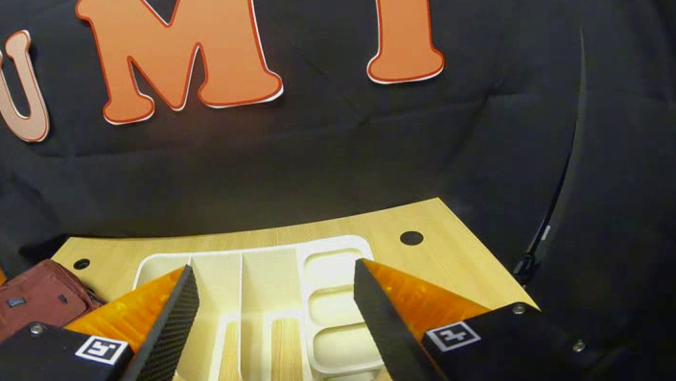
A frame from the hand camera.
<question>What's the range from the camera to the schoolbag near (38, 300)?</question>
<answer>13.7in</answer>
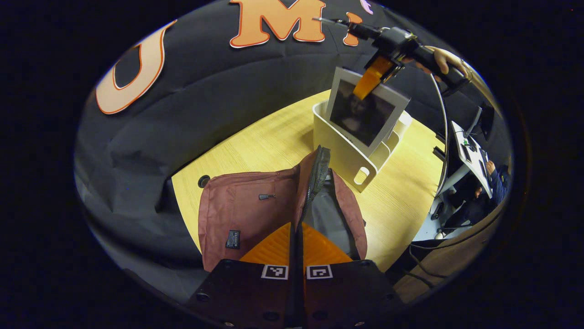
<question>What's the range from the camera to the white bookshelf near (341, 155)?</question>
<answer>14.8in</answer>
